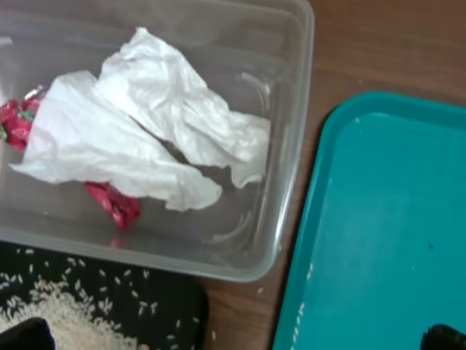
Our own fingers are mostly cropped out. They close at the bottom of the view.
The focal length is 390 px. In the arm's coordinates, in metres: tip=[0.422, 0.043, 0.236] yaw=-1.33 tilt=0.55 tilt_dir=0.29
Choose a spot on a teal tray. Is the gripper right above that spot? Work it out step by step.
Teal tray: at (458, 233)
Going straight down, the gripper lands at: (244, 281)
Gap right in the picture ≈ 0.179 m
Gap up in the picture ≈ 0.031 m
Picture right, in the arm's axes = (cos(yaw), sin(yaw)) = (cos(-1.33), sin(-1.33)) = (0.238, -0.971)
Picture up, in the arm's axes = (-sin(yaw), cos(yaw)) = (0.971, 0.238)
Move = gap right × picture right + gap up × picture up = 0.179 × (0.238, -0.971) + 0.031 × (0.971, 0.238) = (0.073, -0.166) m
Target = tip + move = (0.422, 0.043) + (0.073, -0.166) = (0.495, -0.123) m
Distance to move = √(0.073² + (-0.166)²) = 0.181 m
Lined up (within 0.02 m)? 0.181 ≥ 0.02, so no
